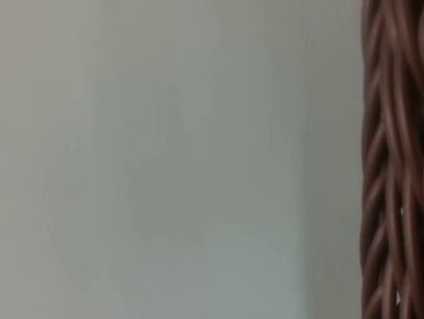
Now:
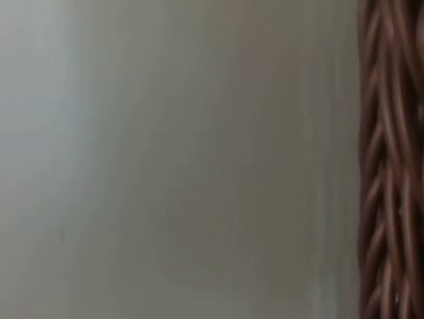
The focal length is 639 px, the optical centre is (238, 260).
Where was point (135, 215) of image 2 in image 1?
[194, 45]
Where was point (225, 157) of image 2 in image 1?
[241, 16]
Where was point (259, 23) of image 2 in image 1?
out of view
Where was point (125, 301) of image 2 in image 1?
[191, 91]
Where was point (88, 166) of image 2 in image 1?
[170, 17]
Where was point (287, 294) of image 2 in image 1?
[283, 99]
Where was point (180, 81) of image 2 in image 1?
out of view
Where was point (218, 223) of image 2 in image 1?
[240, 53]
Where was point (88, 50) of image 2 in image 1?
out of view
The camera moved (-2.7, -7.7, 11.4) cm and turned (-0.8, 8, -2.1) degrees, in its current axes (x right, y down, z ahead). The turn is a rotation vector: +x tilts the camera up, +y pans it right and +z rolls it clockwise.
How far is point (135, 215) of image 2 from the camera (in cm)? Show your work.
Match in image 1: (194, 45)
Lens distortion: small
Without the rotation = (194, 45) rotated by (0.8, -8, 2.1) degrees = (111, 28)
Disparity in y = 28 - 215 = -187 px
Pixels from centre = 28 - 260 = -232 px
Depth = (focal length · move down - pixels from centre · move ahead) / disparity = (639 · (-7.7) - (-232) · 11.4) / (-187) = (-4920.3 - (-2644.8)) / (-187) = -2275.5 / (-187) = 12.2 cm
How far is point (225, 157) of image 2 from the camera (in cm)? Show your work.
Match in image 1: (241, 16)
Lens distortion: small
Without the rotation = (241, 16) rotated by (0.8, -8, 2.1) degrees = (160, 2)
Disparity in y = 2 - 157 = -155 px
Pixels from centre = 2 - 260 = -258 px
Depth = (focal length · move down - pixels from centre · move ahead) / disparity = (639 · (-7.7) - (-258) · 11.4) / (-155) = (-4920.3 - (-2941.2)) / (-155) = -1979.1 / (-155) = 12.8 cm
